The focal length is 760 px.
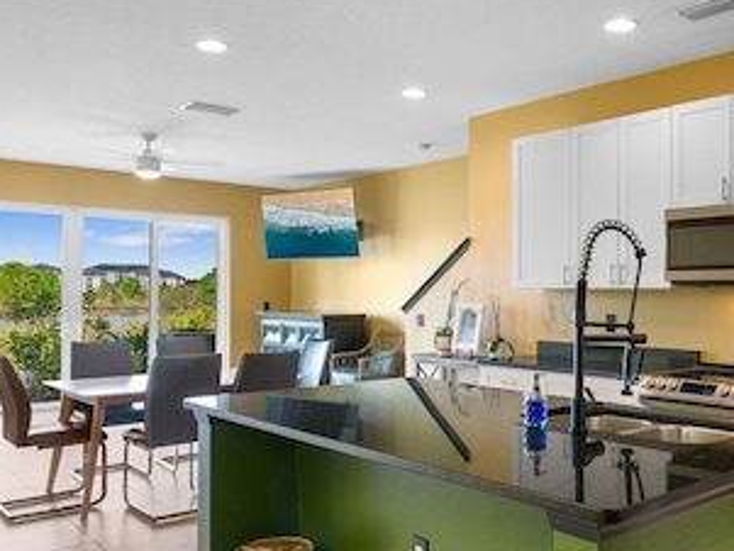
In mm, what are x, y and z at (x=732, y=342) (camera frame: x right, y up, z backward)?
(2055, -377, -3964)

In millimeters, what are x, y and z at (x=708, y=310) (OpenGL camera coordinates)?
(1976, -204, -4109)

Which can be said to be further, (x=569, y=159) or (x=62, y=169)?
(x=62, y=169)

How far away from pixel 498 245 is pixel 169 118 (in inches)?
109

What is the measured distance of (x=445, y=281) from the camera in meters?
7.25

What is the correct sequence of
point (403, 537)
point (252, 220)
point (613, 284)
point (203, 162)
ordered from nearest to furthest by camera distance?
point (403, 537) < point (613, 284) < point (203, 162) < point (252, 220)

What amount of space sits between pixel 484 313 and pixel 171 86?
104 inches

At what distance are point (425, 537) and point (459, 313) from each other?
11.5ft

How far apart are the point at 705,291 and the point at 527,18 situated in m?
1.83

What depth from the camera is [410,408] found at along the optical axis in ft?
9.02

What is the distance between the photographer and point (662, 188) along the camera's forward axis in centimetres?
404

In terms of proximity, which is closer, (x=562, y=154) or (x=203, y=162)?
(x=562, y=154)

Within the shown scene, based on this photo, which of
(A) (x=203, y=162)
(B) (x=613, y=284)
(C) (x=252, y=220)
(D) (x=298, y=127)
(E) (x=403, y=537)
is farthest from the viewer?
(C) (x=252, y=220)

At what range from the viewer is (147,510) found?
187 inches

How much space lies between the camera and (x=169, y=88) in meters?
5.39

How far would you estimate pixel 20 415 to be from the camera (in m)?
4.71

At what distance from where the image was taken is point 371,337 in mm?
8695

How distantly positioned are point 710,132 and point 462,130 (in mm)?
2728

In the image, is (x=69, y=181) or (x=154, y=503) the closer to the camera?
(x=154, y=503)

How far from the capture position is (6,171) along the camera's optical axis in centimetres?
852

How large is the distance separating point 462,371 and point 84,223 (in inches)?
211

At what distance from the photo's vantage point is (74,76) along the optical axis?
5.17 metres

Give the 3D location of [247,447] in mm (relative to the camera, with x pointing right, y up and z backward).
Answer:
(-450, -682, -3107)
